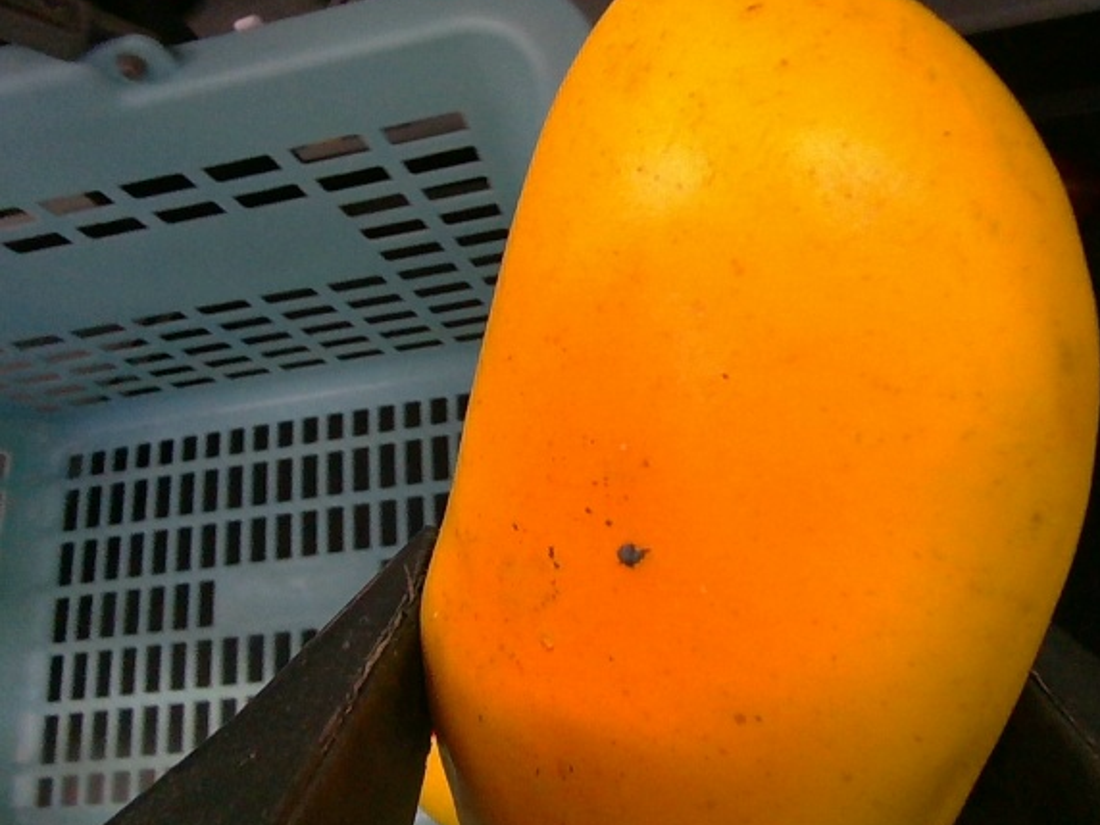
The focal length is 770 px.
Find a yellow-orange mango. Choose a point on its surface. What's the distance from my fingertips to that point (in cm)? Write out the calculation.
Where the fingertips would meet: at (676, 556), depth ≈ 10.0 cm
Yellow-orange mango: at (766, 508), depth ≈ 6.0 cm
Ahead = object depth − fingertip depth = 6.0 − 10.0 = -4.0 cm
Right of the fingertips ≈ 0.4 cm
Down from the fingertips ≈ -1.3 cm
Distance = √(ahead² + right² + down²) = √((-4.0)² + 0.4² + (-1.3)²) = 4.2 cm
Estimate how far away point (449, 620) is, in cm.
7.5
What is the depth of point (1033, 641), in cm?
6.7
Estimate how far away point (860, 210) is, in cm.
6.0
